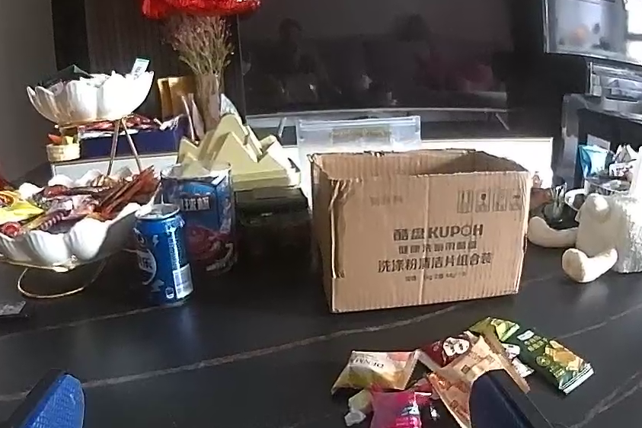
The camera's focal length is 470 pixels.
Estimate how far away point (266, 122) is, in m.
1.844
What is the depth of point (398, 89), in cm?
179.6
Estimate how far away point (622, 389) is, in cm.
32.8
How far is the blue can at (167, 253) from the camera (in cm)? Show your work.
True size ≈ 5.7 cm
Edges: (137, 258), (186, 251)
Size in the image = sqrt((186 - 137)^2 + (258 - 251)^2) = 49 px
Distance from the camera = focal length * true size / size in the image = 470 * 5.7 / 49 = 54.7 cm
